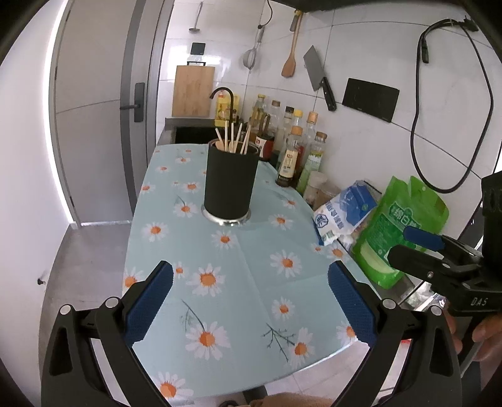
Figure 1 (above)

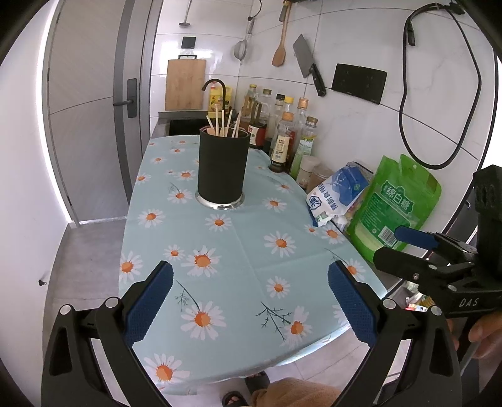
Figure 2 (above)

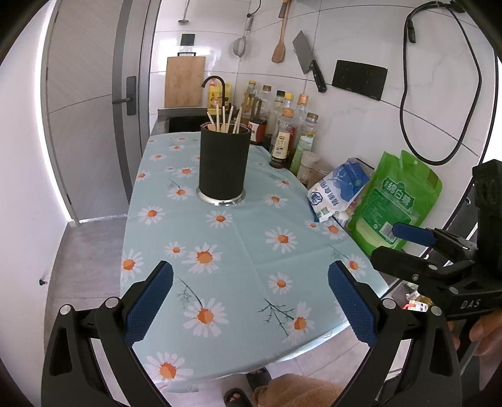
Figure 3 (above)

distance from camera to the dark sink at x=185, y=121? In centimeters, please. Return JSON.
{"answer_cm": 111.8}
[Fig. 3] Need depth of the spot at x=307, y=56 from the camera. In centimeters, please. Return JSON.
{"answer_cm": 47.9}
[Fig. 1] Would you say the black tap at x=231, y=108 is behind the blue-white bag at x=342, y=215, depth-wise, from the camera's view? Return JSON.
{"answer": true}
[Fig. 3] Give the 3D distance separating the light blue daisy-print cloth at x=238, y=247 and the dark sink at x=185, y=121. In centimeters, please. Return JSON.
{"answer_cm": 109.0}
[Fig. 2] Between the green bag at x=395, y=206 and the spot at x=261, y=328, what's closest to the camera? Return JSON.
{"answer": "spot at x=261, y=328"}
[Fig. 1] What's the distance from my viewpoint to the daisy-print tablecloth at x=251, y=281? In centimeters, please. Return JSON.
{"answer_cm": 31.6}
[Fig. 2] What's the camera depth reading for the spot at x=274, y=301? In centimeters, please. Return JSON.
{"answer_cm": 27.4}
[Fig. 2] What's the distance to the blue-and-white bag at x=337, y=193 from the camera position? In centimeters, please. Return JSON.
{"answer_cm": 43.8}
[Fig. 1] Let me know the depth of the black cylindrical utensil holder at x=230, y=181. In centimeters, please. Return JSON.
{"answer_cm": 37.3}
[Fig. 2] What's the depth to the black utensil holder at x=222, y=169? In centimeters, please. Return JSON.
{"answer_cm": 38.1}
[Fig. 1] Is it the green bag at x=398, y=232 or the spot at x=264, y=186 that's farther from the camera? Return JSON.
{"answer": "spot at x=264, y=186"}
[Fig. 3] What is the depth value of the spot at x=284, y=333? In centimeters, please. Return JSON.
{"answer_cm": 22.7}
